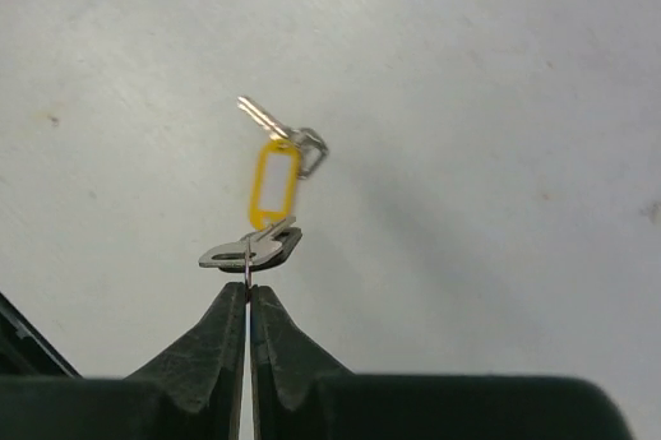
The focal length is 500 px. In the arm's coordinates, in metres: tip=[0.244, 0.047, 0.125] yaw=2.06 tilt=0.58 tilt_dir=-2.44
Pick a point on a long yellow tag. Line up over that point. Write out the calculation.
Long yellow tag: pixel (278, 161)
Going straight down, the gripper lands at: (281, 199)
Gap right in the picture: about -0.002 m
Gap up in the picture: about 0.020 m
Picture right, in the arm's axes = (cos(yaw), sin(yaw)) = (cos(2.06), sin(2.06)) = (-0.470, 0.883)
Picture up, in the arm's axes = (-sin(yaw), cos(yaw)) = (-0.883, -0.470)
Move = gap right * picture right + gap up * picture up = -0.002 * (-0.470, 0.883) + 0.020 * (-0.883, -0.470) = (-0.017, -0.011) m
New position = tip + move = (0.244, 0.047) + (-0.017, -0.011) = (0.227, 0.036) m
Length of the move = sqrt((-0.017)^2 + (-0.011)^2) = 0.02025 m
Lined up before moving (within 0.02 m)? 0.02025 >= 0.02, so no
